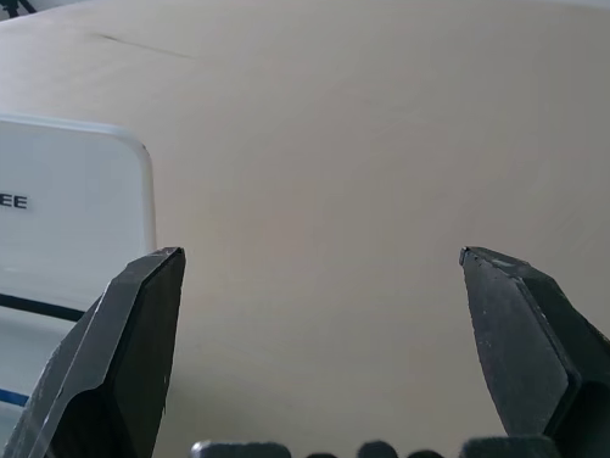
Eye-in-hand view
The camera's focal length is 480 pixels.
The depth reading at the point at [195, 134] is seventeen inches.
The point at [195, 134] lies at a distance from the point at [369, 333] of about ten inches.
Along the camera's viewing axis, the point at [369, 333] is ten inches out.
